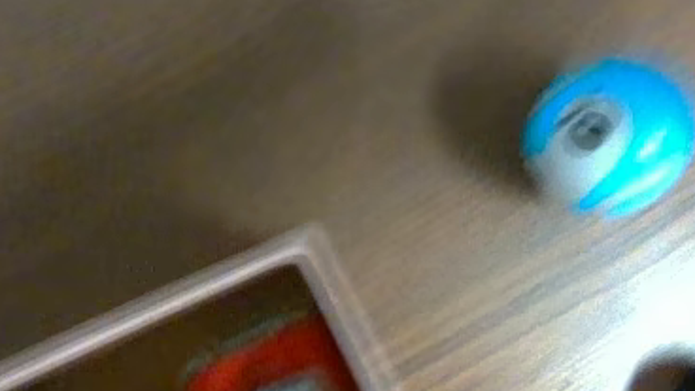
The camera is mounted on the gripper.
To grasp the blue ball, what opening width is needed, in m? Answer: 0.057
